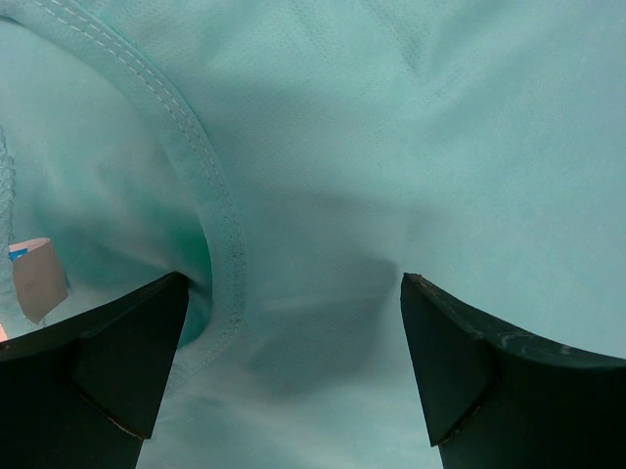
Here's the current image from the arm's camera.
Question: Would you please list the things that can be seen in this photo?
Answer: A light teal fabric item with stitched edges, a small pale tag with a bit of blue at the left, and two black gripper fingers.

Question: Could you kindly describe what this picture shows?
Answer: Two black gripper fingers are seen in front of a light teal piece of fabric with a curved, stitched edge and a small tag at the left.

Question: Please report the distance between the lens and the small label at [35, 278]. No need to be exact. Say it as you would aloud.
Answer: twelve centimetres

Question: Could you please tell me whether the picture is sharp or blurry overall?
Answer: Slightly soft, but mostly clear.

